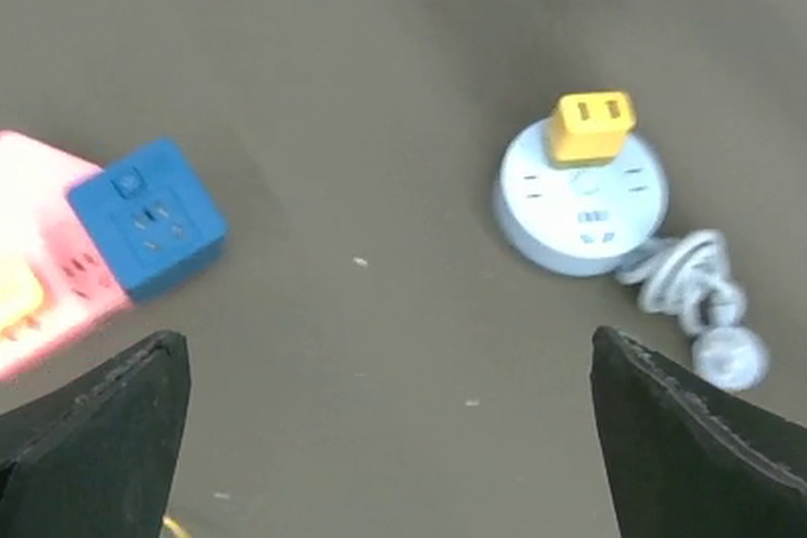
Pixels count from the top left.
**In a list sorted by decreasing x-coordinate, would an object exactly at the image centre come after or before the pink power strip?**
before

**Which way in the image should the blue cube socket be dragged so it ends up nearer the pink power strip, left or right?**
left

**Is the right half of the image free of the blue cube socket?**
yes

